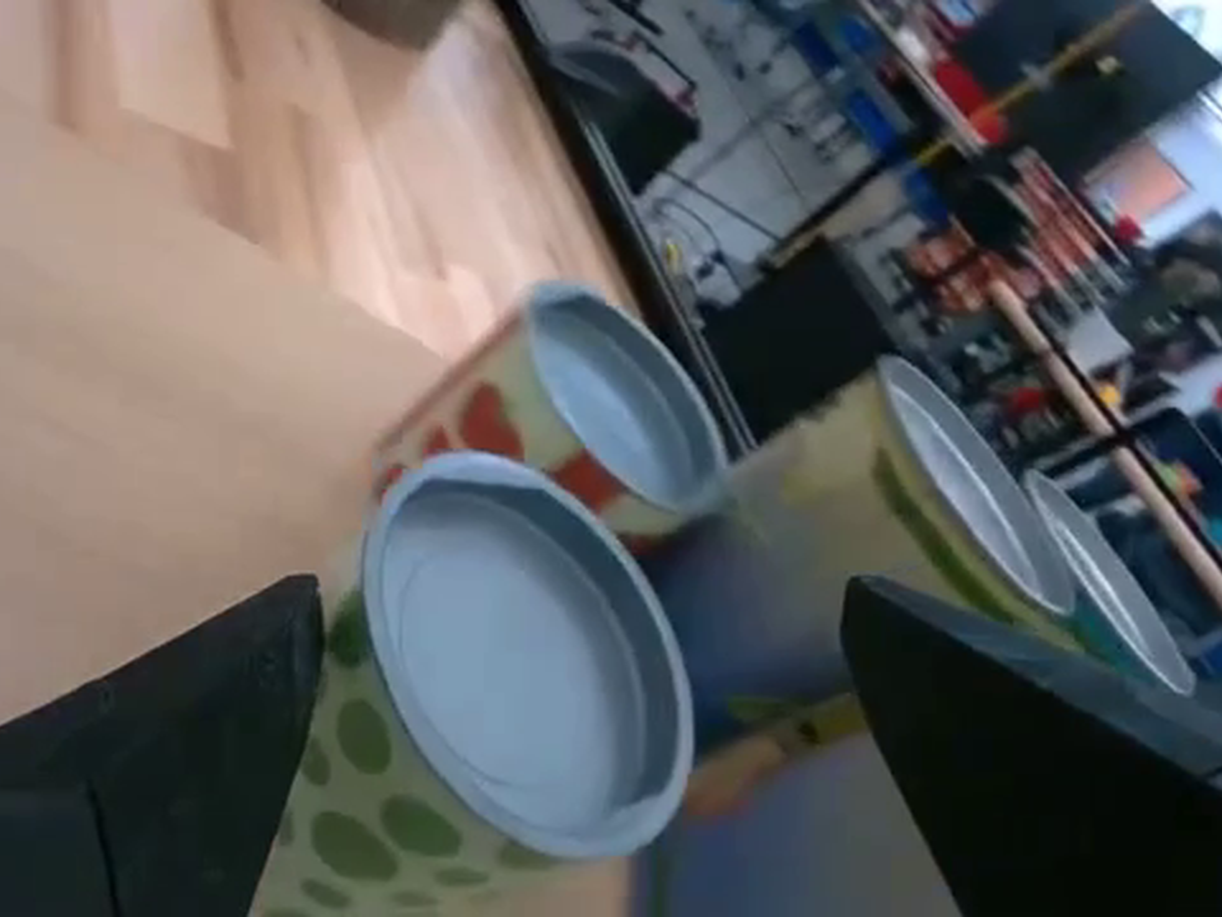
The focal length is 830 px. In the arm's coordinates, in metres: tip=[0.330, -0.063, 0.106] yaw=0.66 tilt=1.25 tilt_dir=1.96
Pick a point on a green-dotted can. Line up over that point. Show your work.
Green-dotted can: pixel (523, 668)
Where the gripper would land: (492, 676)
Offset right in the image ≈ 0.005 m
Offset up in the image ≈ 0.004 m
Image right, in the arm's axes = (cos(yaw), sin(yaw)) = (cos(0.66), sin(0.66)) = (0.790, 0.613)
Image up, in the arm's axes = (-sin(yaw), cos(yaw)) = (-0.613, 0.790)
Move = offset right * image right + offset up * image up = 0.005 * (0.790, 0.613) + 0.004 * (-0.613, 0.790) = (0.001, 0.006) m
Goal = tip + move = (0.330, -0.063) + (0.001, 0.006) = (0.331, -0.057) m
Length of the move = sqrt(0.001^2 + 0.006^2) = 0.006 m
Lined up before moving (within 0.02 m)? 0.006 < 0.02, so yes
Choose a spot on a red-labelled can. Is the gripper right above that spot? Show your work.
Red-labelled can: pixel (607, 419)
Where the gripper would land: (492, 676)
Offset right in the image ≈ 0.030 m
Offset up in the image ≈ 0.078 m
Image right, in the arm's axes = (cos(yaw), sin(yaw)) = (cos(0.66), sin(0.66)) = (0.790, 0.613)
Image up, in the arm's axes = (-sin(yaw), cos(yaw)) = (-0.613, 0.790)
Move = offset right * image right + offset up * image up = 0.030 * (0.790, 0.613) + 0.078 * (-0.613, 0.790) = (-0.024, 0.080) m
Goal = tip + move = (0.330, -0.063) + (-0.024, 0.080) = (0.306, 0.017) m
Length of the move = sqrt((-0.024)^2 + 0.080^2) = 0.084 m
Lined up (within 0.02 m)? 0.084 >= 0.02, so no
